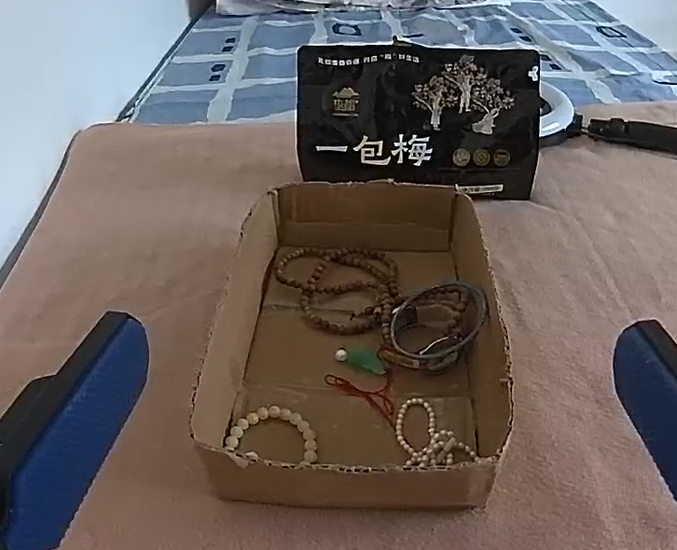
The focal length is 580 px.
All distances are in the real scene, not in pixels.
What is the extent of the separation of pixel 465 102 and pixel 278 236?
218mm

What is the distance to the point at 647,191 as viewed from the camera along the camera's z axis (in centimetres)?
56.4

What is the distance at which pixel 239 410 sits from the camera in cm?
37.3

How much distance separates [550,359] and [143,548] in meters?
0.302

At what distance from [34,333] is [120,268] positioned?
10.3 centimetres

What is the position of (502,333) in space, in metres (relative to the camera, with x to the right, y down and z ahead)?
(0.100, 0.038, 0.347)

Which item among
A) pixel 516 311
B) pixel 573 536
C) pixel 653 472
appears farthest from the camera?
pixel 516 311

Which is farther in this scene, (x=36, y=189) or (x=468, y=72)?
(x=36, y=189)

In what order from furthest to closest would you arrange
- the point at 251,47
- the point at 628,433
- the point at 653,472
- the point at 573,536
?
the point at 251,47 → the point at 628,433 → the point at 653,472 → the point at 573,536

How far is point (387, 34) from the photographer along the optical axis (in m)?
1.044

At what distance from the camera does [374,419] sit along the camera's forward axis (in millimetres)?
366

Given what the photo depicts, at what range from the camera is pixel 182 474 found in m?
0.341

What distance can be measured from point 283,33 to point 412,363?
2.872 feet

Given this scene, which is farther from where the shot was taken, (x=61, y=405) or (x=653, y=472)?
(x=653, y=472)

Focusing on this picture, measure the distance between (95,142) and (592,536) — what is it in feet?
2.125

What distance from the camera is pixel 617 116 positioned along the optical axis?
69.4 centimetres

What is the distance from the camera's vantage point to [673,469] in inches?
3.35

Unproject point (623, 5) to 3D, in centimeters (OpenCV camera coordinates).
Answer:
(98.2, -89.2, 164.2)

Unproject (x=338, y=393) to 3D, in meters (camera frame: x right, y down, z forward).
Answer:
(0.000, 0.081, 0.385)

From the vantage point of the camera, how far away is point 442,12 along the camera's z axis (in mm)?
1175

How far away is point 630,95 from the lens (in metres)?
0.793

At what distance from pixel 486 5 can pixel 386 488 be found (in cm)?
124.4
